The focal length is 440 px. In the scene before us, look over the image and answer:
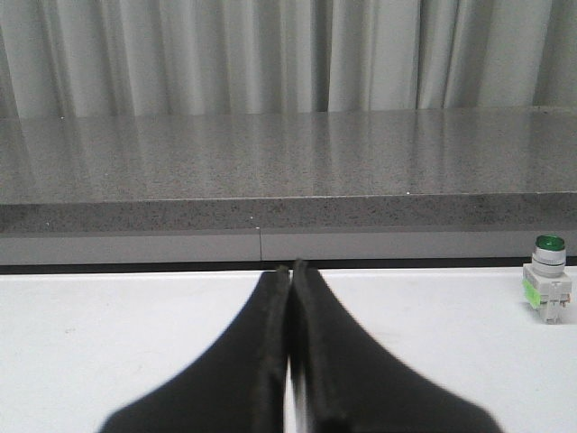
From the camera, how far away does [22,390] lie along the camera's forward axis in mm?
375

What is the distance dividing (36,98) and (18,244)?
0.712m

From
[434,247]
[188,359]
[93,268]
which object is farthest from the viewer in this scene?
[93,268]

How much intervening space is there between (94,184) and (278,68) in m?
0.644

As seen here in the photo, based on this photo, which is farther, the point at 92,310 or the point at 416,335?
the point at 92,310

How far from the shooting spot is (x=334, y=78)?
3.524 feet

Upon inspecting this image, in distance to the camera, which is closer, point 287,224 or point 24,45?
point 287,224

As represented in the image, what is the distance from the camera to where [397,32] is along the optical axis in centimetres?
103.0

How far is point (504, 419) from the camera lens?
1.078ft

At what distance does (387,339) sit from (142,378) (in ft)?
0.730

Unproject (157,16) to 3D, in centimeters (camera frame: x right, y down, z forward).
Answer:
(-31.7, -43.2, 107.0)

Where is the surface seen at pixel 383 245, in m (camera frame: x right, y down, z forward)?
(0.117, 0.061, 0.547)

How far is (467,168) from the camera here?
59.7 centimetres

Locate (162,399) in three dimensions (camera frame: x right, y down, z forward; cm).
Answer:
(-1.7, 2.8, 6.1)

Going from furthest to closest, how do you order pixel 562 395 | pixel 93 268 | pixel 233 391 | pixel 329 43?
pixel 329 43 > pixel 93 268 > pixel 562 395 > pixel 233 391

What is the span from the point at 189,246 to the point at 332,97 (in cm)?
65.8

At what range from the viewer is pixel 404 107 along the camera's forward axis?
1085mm

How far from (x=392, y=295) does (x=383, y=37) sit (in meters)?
0.741

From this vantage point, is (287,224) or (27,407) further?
(287,224)

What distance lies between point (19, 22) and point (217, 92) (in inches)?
19.18

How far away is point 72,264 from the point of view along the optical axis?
22.53 inches

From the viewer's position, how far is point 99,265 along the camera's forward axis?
1.891ft

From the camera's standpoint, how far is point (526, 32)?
1.054 meters
